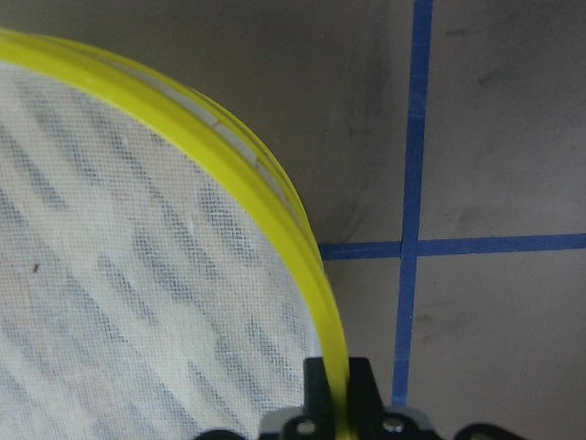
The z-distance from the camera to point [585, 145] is 26.4 cm.
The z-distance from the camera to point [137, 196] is 15.6 cm.
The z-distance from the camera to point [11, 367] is 17.4 cm.
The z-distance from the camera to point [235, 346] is 17.2 cm.
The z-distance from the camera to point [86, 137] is 14.9 cm.
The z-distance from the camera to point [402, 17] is 23.6 cm.
